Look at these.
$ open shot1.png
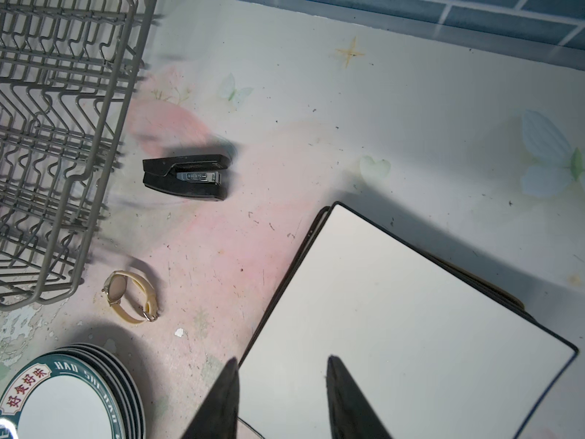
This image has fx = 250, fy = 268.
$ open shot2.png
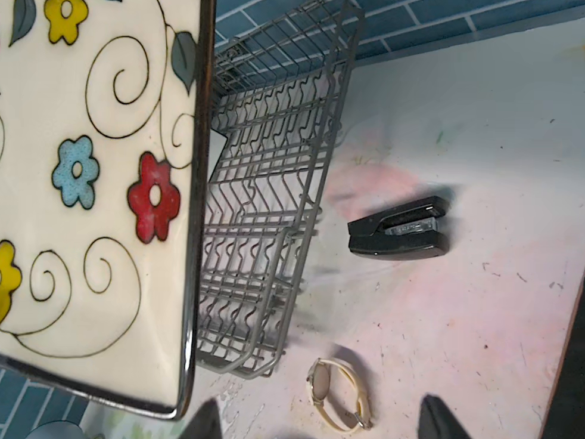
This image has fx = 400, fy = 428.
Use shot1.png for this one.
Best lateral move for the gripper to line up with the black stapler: left.
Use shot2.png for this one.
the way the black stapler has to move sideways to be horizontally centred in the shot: left.
